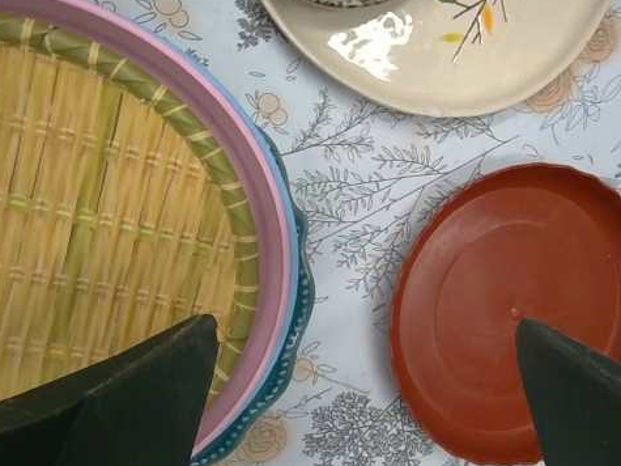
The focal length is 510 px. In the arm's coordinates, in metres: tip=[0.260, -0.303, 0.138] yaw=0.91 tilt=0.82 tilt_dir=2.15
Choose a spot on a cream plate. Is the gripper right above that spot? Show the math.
Cream plate: pixel (475, 41)
Spot straight below the gripper: (301, 283)
Gap right in the image ≈ 0.093 m
Gap up in the image ≈ 0.120 m
Image right, in the arm's axes = (cos(yaw), sin(yaw)) = (cos(0.91), sin(0.91)) = (0.614, 0.790)
Image up, in the arm's axes = (-sin(yaw), cos(yaw)) = (-0.790, 0.614)
Move = gap right · image right + gap up · image up = 0.093 · (0.614, 0.790) + 0.120 · (-0.790, 0.614) = (-0.038, 0.147) m
Target = tip + move = (0.260, -0.303) + (-0.038, 0.147) = (0.222, -0.156) m
Length of the move = √((-0.038)² + 0.147²) = 0.152 m
Lined up (within 0.02 m)? 0.152 ≥ 0.02, so no
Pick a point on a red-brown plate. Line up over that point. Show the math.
Red-brown plate: pixel (539, 242)
Spot straight below the gripper: (301, 283)
Gap right in the image ≈ 0.145 m
Gap up in the image ≈ 0.015 m
Image right, in the arm's axes = (cos(yaw), sin(yaw)) = (cos(0.91), sin(0.91)) = (0.614, 0.790)
Image up, in the arm's axes = (-sin(yaw), cos(yaw)) = (-0.790, 0.614)
Move = gap right · image right + gap up · image up = 0.145 · (0.614, 0.790) + 0.015 · (-0.790, 0.614) = (0.077, 0.124) m
Target = tip + move = (0.260, -0.303) + (0.077, 0.124) = (0.337, -0.179) m
Length of the move = √(0.077² + 0.124²) = 0.146 m
Lined up to begin with (within 0.02 m)? 0.146 ≥ 0.02, so no
